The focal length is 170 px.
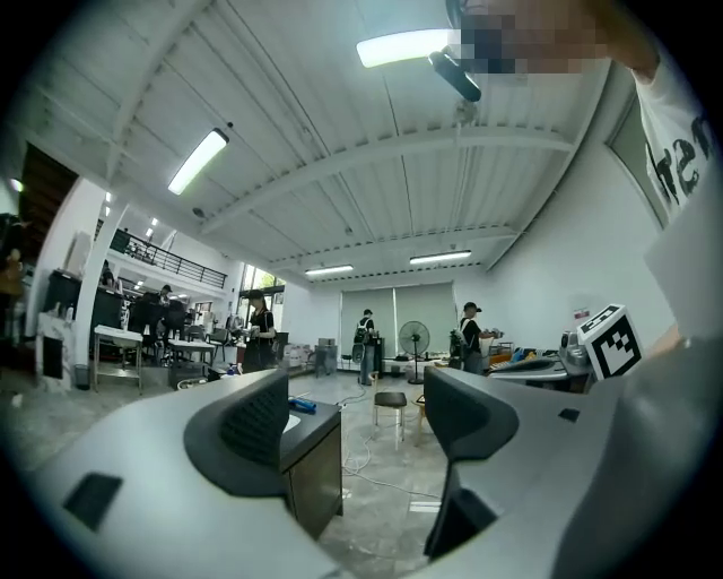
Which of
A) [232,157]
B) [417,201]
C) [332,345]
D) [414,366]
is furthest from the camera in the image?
[332,345]

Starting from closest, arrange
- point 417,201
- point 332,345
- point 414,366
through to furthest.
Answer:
point 417,201 < point 414,366 < point 332,345

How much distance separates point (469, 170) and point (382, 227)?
1.704 metres

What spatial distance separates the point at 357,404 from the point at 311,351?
299.6 cm

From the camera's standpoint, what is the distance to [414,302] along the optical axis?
16.943ft

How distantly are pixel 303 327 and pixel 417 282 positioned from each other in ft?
13.383

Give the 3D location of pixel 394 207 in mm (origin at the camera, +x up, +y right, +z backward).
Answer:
(1256, 557, -2531)

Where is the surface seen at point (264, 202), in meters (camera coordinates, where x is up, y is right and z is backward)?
(1.336, -1.491, -2.366)

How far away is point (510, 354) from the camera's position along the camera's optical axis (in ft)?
10.205

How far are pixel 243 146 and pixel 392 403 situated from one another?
3340mm

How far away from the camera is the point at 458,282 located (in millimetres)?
4728

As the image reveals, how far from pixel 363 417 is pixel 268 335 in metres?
1.757

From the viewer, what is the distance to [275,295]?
570.4 centimetres

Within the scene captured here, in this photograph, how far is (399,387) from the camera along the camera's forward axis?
139.58 inches

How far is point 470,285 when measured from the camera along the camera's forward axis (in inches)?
179.83

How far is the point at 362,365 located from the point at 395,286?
2648mm

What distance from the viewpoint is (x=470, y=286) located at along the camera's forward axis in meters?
4.565

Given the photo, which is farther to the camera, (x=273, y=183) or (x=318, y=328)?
(x=318, y=328)

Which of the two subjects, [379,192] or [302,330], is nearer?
[379,192]

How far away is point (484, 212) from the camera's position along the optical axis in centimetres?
245.6

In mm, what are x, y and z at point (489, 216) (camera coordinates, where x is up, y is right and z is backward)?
(1276, 2345, -2535)

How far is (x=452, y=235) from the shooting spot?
3015 mm
